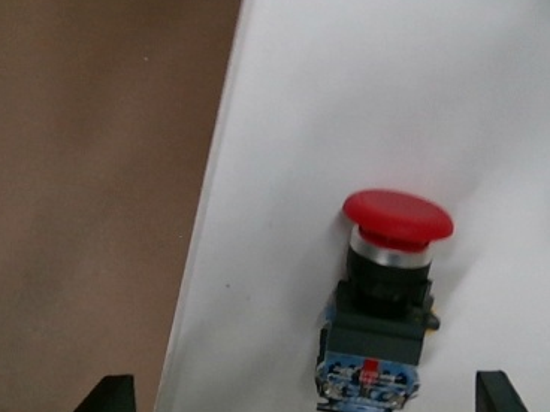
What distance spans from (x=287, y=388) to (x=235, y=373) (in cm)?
2.3

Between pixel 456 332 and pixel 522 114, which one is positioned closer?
pixel 522 114

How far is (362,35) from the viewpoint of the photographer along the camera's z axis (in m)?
0.204

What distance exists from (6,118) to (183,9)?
13.4cm

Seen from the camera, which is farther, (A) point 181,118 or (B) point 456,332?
(A) point 181,118

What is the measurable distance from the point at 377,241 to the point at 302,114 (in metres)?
0.055

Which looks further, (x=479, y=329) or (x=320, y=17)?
(x=479, y=329)

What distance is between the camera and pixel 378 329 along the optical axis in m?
0.217

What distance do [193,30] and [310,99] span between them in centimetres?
16.6

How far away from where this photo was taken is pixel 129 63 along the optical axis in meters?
0.362

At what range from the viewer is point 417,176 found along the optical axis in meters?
0.216

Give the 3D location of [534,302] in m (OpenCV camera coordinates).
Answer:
(0.104, 0.039, 0.223)

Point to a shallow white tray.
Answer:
(535, 79)

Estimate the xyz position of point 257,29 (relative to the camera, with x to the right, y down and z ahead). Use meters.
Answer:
(-0.006, -0.064, 0.209)

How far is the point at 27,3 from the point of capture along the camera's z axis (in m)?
0.360

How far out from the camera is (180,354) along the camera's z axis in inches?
9.68

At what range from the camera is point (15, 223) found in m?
0.403

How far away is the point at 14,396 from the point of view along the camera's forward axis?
443mm
